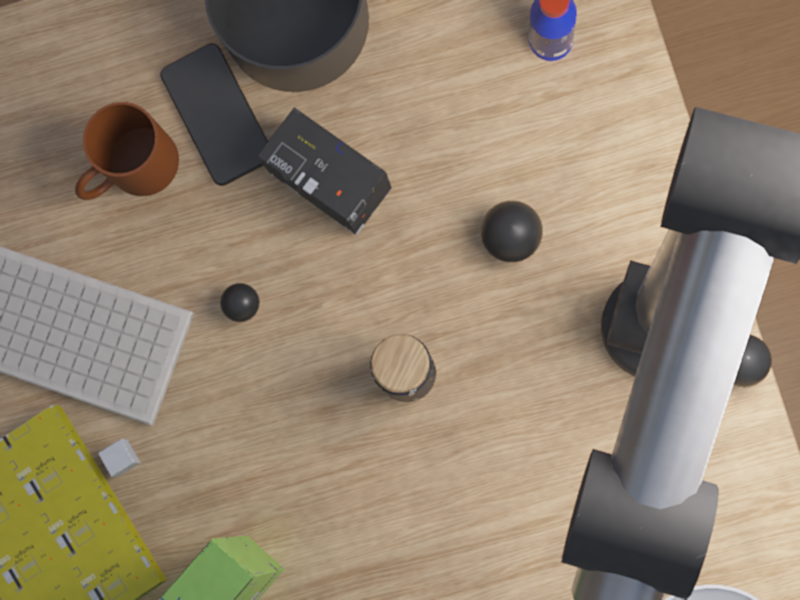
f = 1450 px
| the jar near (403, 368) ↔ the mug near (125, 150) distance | 0.4 metres |
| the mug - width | 0.1 metres |
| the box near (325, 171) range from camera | 1.5 metres |
